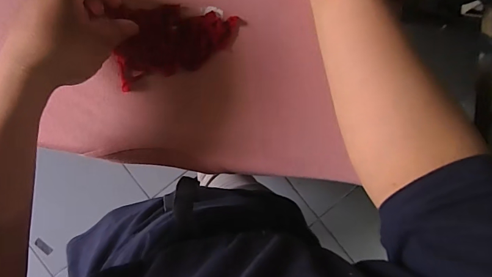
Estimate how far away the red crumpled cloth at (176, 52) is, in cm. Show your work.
Edge pixels: (114, 51), (246, 22)
Physical size ≈ 11.4 cm
Size in the image = sqrt((246 - 114)^2 + (51 - 22)^2) = 135 px
Focal length ≈ 370 px
Depth = focal length * physical size / size in the image = 370 * 11.4 / 135 = 31.2 cm
